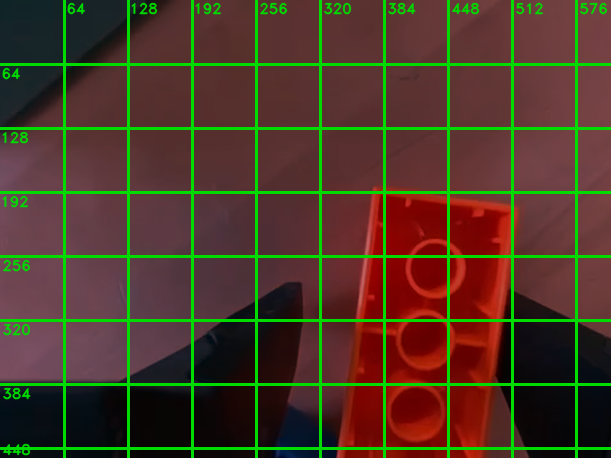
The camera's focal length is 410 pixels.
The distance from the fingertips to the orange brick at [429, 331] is 1.8 centimetres.
